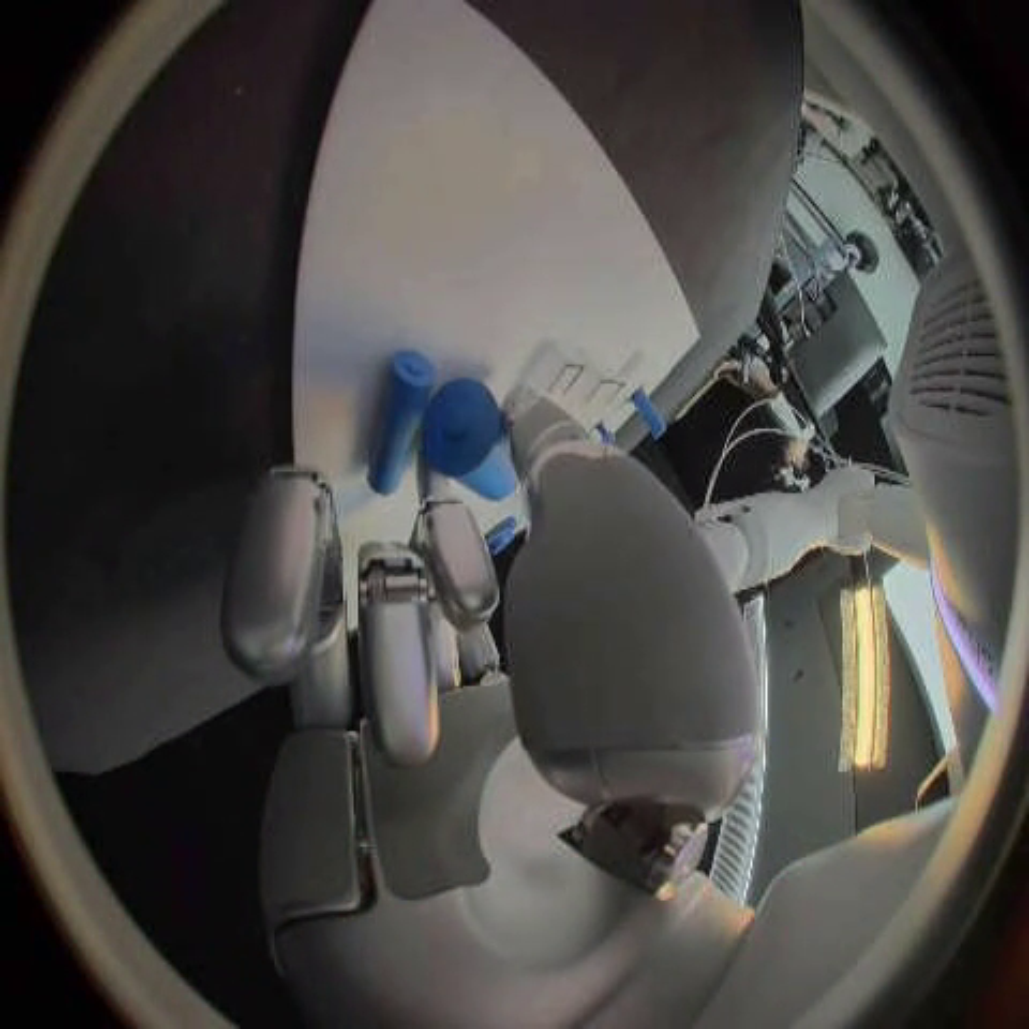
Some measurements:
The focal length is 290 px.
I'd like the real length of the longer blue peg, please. 47 mm.
